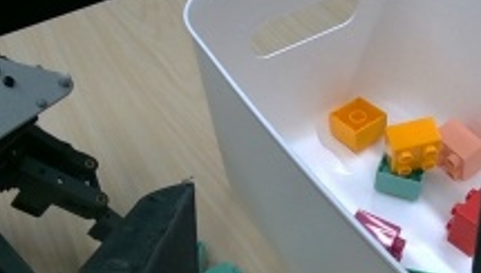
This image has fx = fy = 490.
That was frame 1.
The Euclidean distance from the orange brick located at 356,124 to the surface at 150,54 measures 8.7 inches.
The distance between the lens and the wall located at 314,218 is 7.6 inches.
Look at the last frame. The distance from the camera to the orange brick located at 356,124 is 14.1 inches.
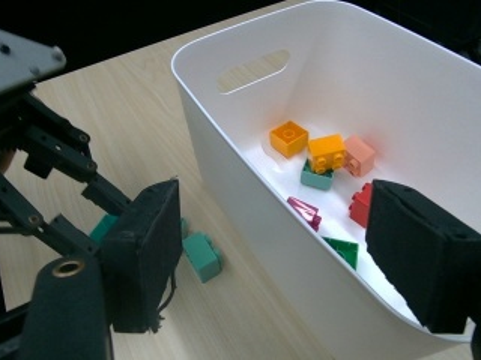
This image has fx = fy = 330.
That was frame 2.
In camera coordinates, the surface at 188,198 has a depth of 13.6 inches.
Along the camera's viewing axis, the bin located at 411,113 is 11.3 inches out.
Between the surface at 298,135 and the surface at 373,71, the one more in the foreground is the surface at 373,71.
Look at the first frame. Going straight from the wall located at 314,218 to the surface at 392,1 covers 8.1 inches.
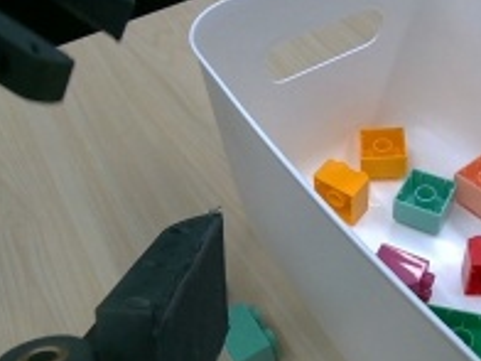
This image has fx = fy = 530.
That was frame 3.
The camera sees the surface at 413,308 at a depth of 5.9 inches.
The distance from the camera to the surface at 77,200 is 16.1 inches.
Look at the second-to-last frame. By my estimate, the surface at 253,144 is 14.7 inches from the camera.
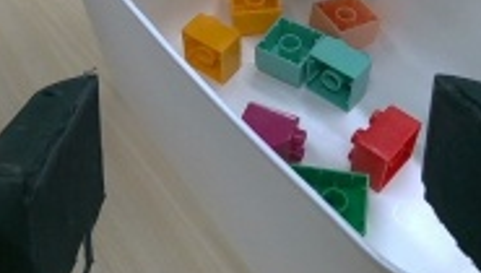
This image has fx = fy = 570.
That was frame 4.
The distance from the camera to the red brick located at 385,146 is 11.2 inches.
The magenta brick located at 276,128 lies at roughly 11.6 inches from the camera.
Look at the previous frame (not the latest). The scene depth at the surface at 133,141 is 17.5 inches.
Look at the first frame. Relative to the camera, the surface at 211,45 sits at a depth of 11.4 inches.
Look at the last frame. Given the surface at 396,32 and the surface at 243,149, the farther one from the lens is the surface at 396,32.
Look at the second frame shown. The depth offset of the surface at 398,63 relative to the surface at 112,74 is -8.6 inches.
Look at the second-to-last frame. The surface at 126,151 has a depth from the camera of 17.3 inches.
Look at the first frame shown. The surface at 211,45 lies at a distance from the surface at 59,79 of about 3.6 inches.
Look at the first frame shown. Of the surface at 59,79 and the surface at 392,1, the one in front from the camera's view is the surface at 59,79.
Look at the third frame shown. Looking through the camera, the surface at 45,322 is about 13.5 inches away.
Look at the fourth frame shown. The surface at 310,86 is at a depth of 13.6 inches.
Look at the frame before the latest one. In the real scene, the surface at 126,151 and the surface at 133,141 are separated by 0.4 inches, point to point.
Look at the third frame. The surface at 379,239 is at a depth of 13.1 inches.
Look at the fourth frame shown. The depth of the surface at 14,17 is 15.7 inches.
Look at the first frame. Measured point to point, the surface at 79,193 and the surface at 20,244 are 4.3 inches apart.
